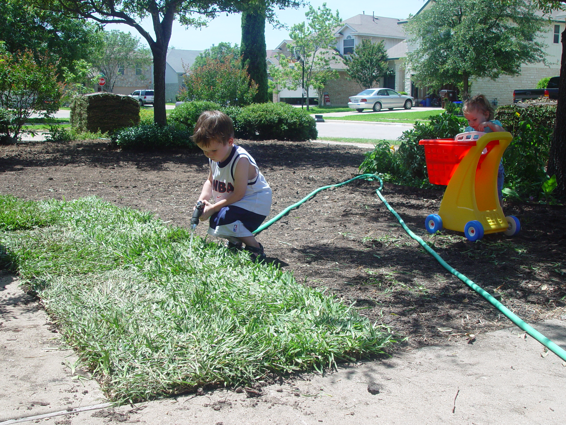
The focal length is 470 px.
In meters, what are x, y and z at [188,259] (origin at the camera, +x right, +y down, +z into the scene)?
(-0.72, 0.36, 3.59)

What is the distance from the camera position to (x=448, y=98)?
78.8 ft

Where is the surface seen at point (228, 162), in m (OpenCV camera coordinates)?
(-0.44, -0.41, 3.80)

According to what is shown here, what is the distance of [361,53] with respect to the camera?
141 feet

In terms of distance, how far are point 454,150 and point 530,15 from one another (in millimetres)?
25623

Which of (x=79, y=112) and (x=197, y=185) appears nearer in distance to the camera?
(x=197, y=185)

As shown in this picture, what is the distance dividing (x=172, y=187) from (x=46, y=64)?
791 cm

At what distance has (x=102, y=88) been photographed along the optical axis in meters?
65.1

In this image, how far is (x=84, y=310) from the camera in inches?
112

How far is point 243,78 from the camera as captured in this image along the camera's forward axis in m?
17.9

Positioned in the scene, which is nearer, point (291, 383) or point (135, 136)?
point (291, 383)

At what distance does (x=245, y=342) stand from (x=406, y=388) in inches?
32.5

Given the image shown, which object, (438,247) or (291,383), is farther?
(438,247)

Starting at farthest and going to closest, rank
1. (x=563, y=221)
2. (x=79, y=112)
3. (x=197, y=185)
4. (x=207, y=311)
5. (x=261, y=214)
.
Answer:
(x=79, y=112), (x=197, y=185), (x=563, y=221), (x=261, y=214), (x=207, y=311)

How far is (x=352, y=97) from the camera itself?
33.4 meters

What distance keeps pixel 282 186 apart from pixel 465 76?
23.2 m

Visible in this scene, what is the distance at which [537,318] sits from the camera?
293cm

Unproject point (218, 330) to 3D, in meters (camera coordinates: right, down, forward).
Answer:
(-0.35, 0.63, 2.51)

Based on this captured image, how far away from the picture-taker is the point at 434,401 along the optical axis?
2.07 m

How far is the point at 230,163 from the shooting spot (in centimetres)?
379

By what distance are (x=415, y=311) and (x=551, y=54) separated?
41.3 metres

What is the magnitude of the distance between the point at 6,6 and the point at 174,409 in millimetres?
20456

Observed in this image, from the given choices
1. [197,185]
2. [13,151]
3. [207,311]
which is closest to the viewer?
[207,311]
